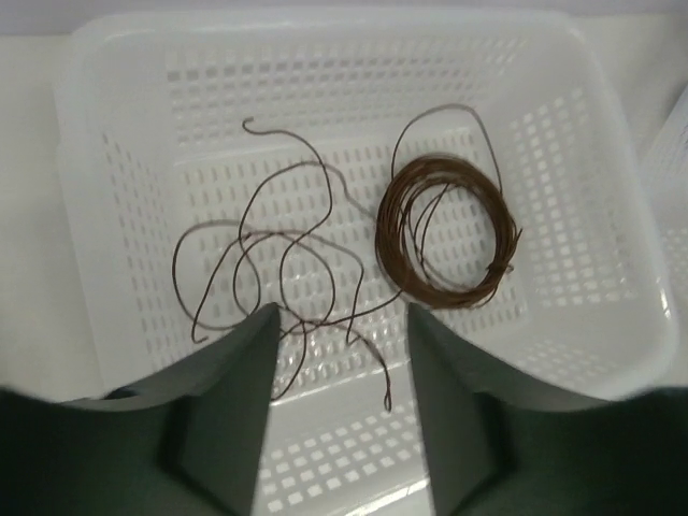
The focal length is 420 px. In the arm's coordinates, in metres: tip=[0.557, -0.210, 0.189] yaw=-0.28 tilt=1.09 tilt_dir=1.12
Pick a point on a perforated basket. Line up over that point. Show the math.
Perforated basket: at (156, 90)
Going straight down, the gripper lands at: (274, 327)
Error right in the image ≈ -0.080 m
Error up in the image ≈ 0.128 m
Image right, in the arm's axes = (cos(yaw), sin(yaw)) = (cos(-0.28), sin(-0.28)) = (0.961, -0.276)
Image up, in the arm's axes = (-sin(yaw), cos(yaw)) = (0.276, 0.961)
Move = error right × image right + error up × image up = -0.080 × (0.961, -0.276) + 0.128 × (0.276, 0.961) = (-0.042, 0.145) m
Target = tip + move = (0.557, -0.210) + (-0.042, 0.145) = (0.515, -0.065) m
Distance to move = √((-0.042)² + 0.145²) = 0.151 m
Lined up to begin with (within 0.02 m)? 0.151 ≥ 0.02, so no
